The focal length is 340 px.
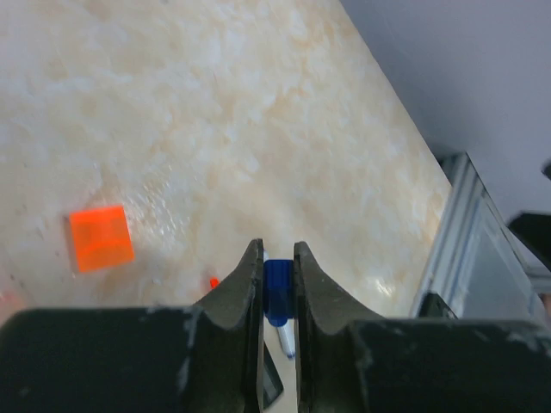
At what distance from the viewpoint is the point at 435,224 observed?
1.346ft

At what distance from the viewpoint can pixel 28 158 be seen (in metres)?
0.17

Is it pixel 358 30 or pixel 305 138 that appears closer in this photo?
pixel 305 138

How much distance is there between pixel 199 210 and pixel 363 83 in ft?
0.75

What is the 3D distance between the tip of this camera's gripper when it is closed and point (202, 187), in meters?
0.10

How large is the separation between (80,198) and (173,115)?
7.6cm

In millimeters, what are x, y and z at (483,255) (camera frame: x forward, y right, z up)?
(481, 294, -69)

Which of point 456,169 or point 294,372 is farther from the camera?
point 456,169

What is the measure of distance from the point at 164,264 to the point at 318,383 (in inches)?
6.36

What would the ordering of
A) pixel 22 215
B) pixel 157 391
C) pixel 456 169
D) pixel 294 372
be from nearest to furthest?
pixel 157 391 < pixel 22 215 < pixel 294 372 < pixel 456 169

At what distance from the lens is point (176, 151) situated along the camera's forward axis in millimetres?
215

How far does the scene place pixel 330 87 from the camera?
1.025 feet

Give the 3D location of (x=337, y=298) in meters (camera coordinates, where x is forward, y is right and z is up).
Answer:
(0.086, 0.015, -0.023)

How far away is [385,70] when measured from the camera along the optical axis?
41.4 centimetres

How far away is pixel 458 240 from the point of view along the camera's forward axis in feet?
1.44

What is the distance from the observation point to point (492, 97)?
0.40 metres

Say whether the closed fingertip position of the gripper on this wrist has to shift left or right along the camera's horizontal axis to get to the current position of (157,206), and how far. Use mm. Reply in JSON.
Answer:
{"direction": "left", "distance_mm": 75}

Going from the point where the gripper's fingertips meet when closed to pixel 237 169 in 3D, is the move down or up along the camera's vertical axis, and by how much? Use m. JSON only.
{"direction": "up", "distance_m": 0.046}

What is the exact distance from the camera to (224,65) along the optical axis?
0.24m

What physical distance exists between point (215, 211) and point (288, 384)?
0.14 meters

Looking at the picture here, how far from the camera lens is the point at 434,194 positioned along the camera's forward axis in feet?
1.36

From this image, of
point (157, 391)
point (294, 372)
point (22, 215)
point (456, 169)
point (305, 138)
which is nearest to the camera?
point (157, 391)

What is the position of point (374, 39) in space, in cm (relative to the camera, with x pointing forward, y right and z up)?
(38.4, 10.9, 19.3)

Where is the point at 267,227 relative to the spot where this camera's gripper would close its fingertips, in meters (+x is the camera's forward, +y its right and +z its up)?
(0.104, -0.010, 0.004)

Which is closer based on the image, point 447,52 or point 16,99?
point 16,99

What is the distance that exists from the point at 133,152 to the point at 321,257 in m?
0.17

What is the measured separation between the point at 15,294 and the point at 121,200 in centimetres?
6.7
